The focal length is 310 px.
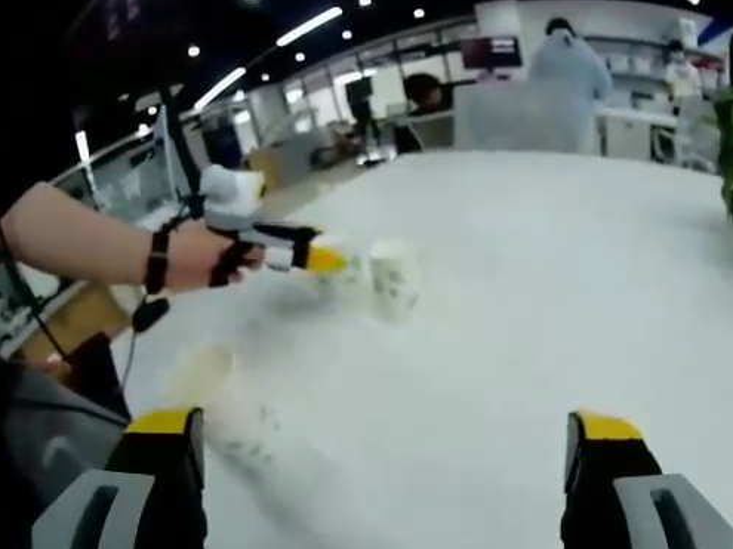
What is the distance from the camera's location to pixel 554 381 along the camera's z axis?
229mm

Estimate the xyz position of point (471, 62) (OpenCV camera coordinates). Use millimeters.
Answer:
(950, -1980, 2325)

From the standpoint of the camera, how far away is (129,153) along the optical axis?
4.272 metres

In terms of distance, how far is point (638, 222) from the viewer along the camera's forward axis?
0.393 meters

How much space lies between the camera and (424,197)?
709 mm

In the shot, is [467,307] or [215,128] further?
[215,128]

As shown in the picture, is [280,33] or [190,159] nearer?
[190,159]

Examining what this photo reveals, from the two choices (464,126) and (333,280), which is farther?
(464,126)

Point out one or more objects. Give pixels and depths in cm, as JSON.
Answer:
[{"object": "blurred cup", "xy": [228, 406], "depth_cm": 19.0}]

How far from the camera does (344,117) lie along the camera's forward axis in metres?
5.377

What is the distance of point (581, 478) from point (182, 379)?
9.98 inches

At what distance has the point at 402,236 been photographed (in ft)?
1.823

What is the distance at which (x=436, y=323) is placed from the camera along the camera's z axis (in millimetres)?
340

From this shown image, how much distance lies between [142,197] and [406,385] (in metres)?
6.177

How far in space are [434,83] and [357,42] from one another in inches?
162.40

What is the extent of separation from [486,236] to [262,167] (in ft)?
16.650

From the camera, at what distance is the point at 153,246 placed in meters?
0.293

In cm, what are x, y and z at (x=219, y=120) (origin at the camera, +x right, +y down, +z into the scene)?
(-272.0, -281.0, 482.4)
